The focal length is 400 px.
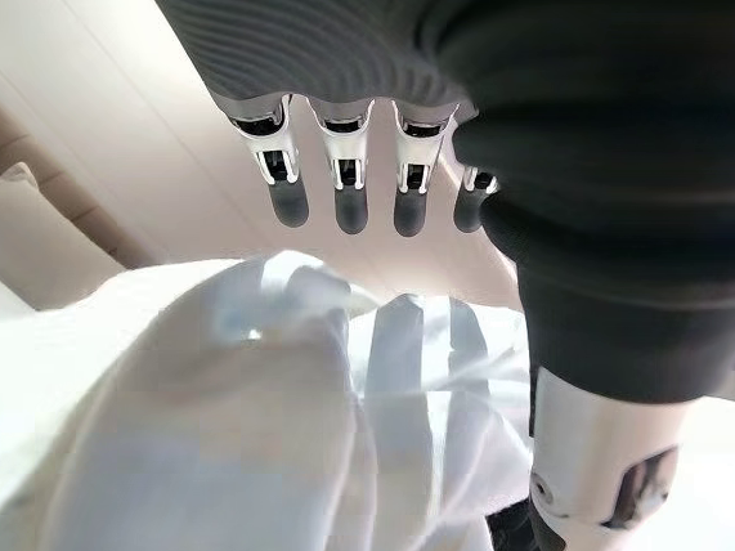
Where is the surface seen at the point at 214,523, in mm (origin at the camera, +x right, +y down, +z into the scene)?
(-44, 71, 110)

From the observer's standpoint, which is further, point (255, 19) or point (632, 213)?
point (255, 19)

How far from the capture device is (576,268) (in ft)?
0.182

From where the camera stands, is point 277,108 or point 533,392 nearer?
point 533,392

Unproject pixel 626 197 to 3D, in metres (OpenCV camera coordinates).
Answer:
(0.032, -0.009, 0.049)

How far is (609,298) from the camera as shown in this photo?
0.055 meters

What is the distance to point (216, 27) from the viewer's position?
0.247 ft

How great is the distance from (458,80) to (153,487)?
0.130 m

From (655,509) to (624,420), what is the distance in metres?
0.030

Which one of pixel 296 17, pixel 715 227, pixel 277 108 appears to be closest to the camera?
pixel 715 227

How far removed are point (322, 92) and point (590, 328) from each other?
72 mm

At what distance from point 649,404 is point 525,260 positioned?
3.0 centimetres

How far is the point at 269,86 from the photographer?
0.093 metres

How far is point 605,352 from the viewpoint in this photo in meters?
0.060

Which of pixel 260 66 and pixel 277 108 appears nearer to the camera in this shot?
pixel 260 66

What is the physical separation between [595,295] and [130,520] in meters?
0.127

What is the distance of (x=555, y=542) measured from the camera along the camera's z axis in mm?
83

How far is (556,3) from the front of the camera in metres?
0.047

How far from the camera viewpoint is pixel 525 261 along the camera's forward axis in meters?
0.063

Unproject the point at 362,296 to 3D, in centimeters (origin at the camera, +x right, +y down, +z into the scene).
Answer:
(-0.2, 0.9, 16.6)

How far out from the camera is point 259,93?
3.83 inches

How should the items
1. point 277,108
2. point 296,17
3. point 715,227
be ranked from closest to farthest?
point 715,227
point 296,17
point 277,108
